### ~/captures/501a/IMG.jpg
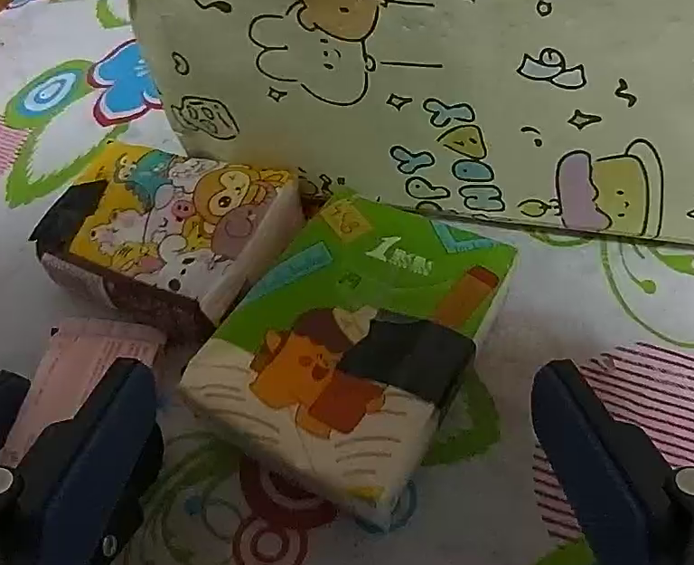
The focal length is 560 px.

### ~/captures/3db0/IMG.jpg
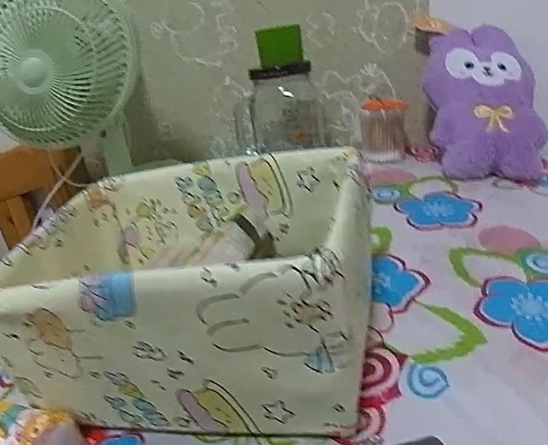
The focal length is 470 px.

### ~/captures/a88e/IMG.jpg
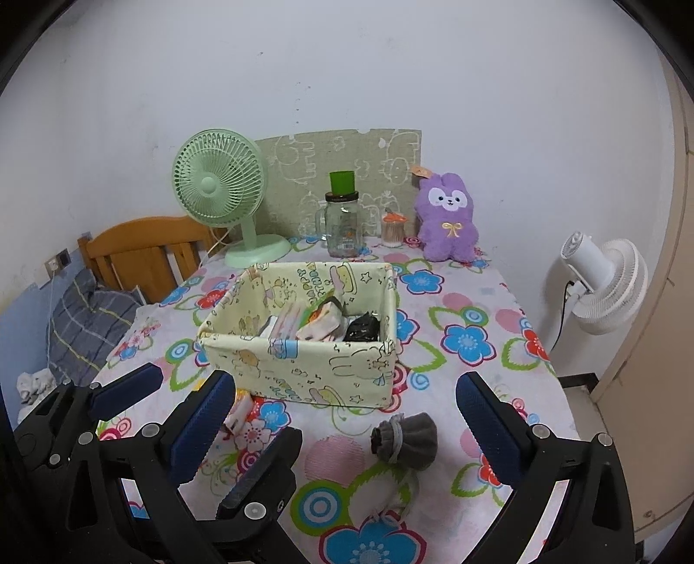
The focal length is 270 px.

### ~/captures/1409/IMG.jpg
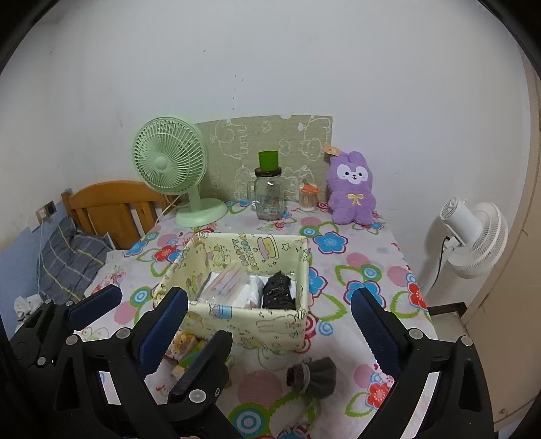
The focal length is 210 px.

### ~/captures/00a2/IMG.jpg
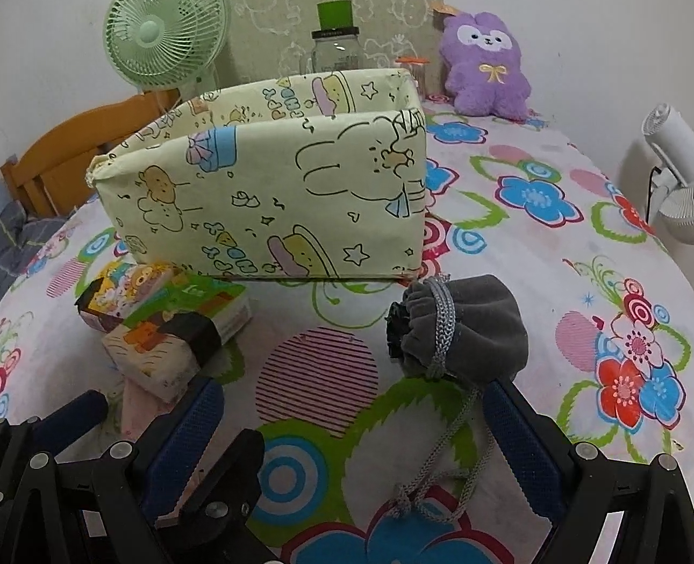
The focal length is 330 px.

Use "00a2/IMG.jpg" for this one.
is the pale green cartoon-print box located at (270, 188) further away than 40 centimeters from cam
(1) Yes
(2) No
2
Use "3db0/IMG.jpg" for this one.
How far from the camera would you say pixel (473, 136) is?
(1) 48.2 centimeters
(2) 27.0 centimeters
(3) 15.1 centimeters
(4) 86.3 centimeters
1
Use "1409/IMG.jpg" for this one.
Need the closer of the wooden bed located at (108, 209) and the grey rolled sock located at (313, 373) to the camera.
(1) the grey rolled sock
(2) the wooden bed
1
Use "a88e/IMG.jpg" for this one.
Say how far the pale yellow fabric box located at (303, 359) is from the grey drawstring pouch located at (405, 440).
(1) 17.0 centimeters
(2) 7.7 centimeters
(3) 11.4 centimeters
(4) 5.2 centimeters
3
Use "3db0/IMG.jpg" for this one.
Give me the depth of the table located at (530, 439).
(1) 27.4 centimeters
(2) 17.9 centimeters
2
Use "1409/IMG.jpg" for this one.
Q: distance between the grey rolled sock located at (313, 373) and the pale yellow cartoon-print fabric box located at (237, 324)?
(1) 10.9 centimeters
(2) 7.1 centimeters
1
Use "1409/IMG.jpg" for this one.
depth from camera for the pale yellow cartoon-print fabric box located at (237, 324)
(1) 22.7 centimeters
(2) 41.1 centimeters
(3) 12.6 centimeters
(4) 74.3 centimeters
1
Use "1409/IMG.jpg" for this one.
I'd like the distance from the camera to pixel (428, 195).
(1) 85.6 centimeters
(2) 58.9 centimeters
2
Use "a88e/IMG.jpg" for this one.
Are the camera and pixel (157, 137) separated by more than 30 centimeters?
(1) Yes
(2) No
1
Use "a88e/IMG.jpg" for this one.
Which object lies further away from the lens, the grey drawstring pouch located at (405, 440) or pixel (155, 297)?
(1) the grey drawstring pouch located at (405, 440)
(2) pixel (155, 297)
2
